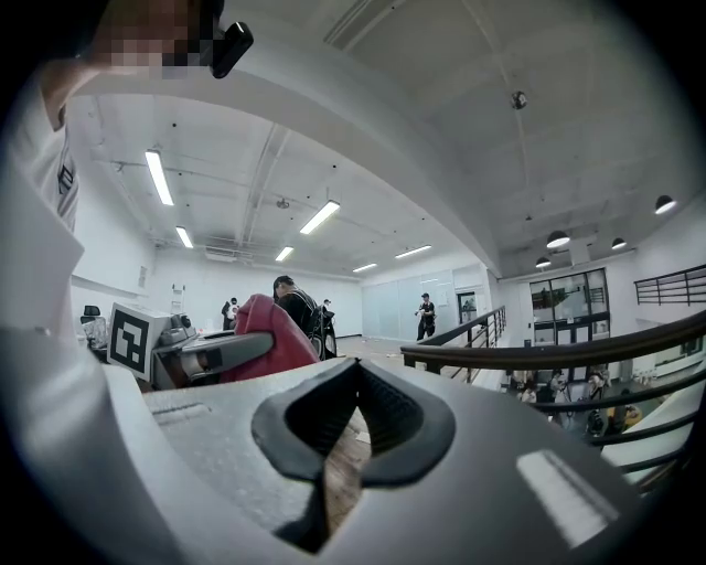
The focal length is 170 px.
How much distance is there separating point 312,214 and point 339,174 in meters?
1.483

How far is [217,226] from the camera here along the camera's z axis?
357.0 cm

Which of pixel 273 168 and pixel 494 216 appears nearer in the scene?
pixel 273 168

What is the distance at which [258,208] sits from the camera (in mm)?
3014

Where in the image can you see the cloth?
(288,340)

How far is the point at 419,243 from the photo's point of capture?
549.4cm

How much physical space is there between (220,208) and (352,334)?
253.41 inches

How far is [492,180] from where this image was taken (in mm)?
2602

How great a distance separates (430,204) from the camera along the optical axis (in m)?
1.401

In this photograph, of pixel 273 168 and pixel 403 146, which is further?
pixel 273 168

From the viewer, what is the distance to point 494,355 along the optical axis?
51.0 cm

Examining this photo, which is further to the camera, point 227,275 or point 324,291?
point 324,291

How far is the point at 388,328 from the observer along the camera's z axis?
618.9cm

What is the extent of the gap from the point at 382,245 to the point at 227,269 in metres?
5.433

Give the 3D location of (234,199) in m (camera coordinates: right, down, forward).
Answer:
(-2.555, -1.576, 2.738)

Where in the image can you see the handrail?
(552, 356)

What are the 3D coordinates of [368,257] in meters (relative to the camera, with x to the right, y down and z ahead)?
(0.405, -0.807, 7.081)

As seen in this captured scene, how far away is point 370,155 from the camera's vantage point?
89.3 centimetres

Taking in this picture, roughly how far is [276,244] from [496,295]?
807.5 cm
